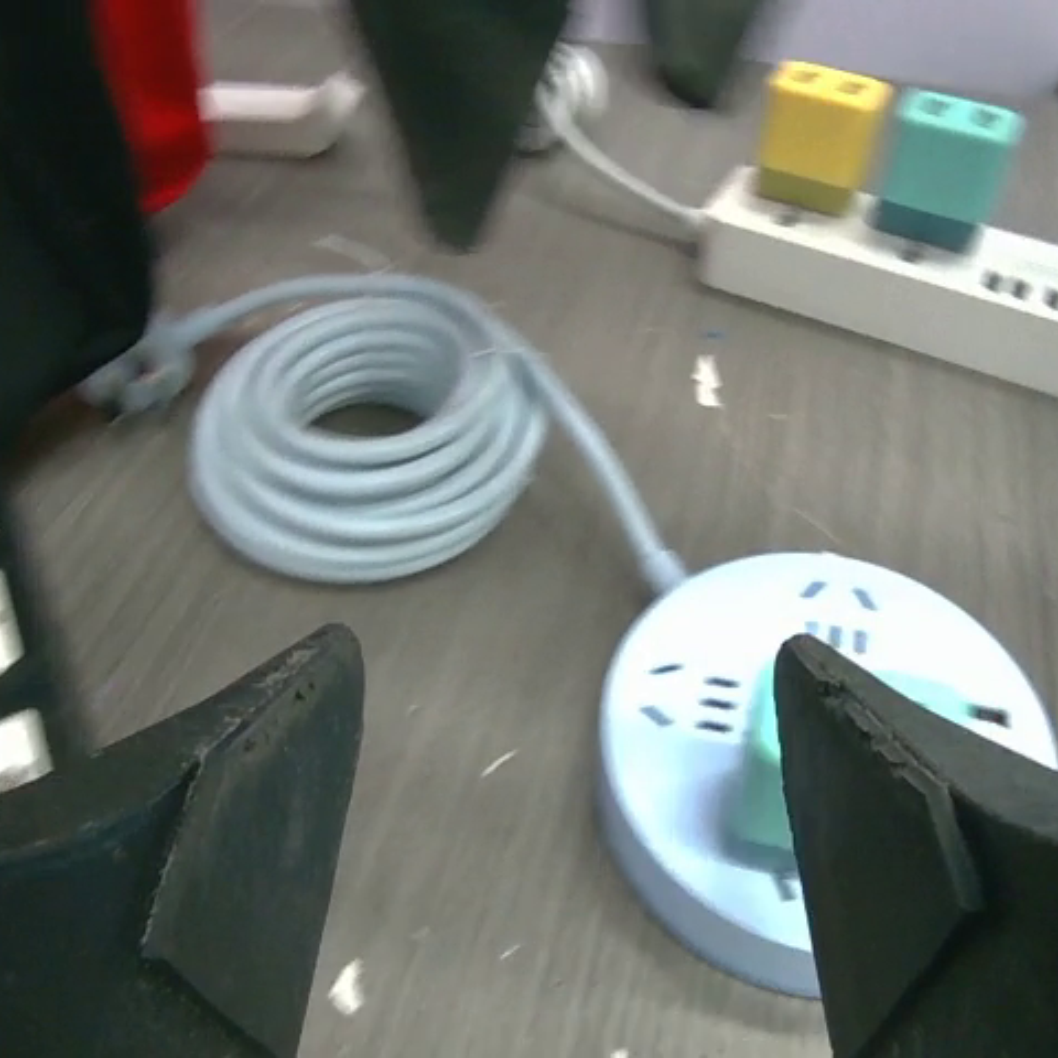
How far should the jaws open to grab the teal plug at pixel (957, 133)? About 4.1cm.
At what distance from the camera does the round white socket hub at pixel (710, 876) appear? About 20.4cm.
